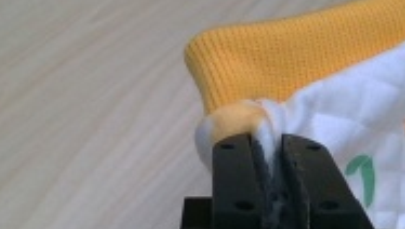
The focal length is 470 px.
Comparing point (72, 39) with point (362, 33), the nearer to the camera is point (362, 33).
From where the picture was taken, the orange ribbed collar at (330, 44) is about 0.10 m away.
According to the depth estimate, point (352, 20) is 0.10 m from the camera.
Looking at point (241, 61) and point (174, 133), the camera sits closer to point (241, 61).
